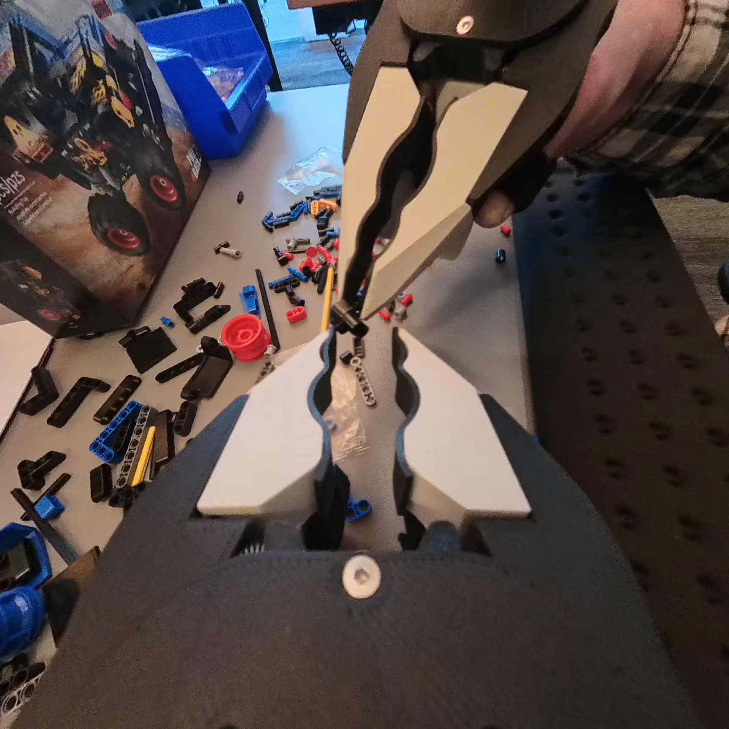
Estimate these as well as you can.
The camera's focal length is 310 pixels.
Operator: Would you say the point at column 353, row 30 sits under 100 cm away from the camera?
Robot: No.
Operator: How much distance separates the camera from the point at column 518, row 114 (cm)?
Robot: 10.9 cm.
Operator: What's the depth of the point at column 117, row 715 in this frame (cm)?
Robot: 3.7 cm.
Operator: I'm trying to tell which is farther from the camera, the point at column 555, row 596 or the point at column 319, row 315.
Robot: The point at column 319, row 315.
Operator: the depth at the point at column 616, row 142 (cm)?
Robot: 18.5 cm.
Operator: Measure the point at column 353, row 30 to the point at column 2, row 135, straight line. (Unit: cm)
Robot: 368.3 cm.
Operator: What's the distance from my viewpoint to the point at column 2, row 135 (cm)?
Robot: 18.1 cm.
